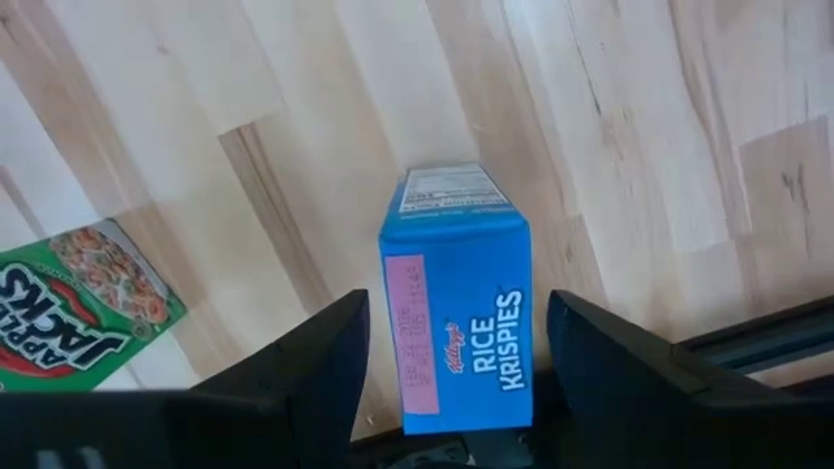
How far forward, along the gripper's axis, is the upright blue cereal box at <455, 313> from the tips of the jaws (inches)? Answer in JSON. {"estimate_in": 0.5}
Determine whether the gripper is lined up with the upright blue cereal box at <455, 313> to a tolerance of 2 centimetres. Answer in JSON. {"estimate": true}
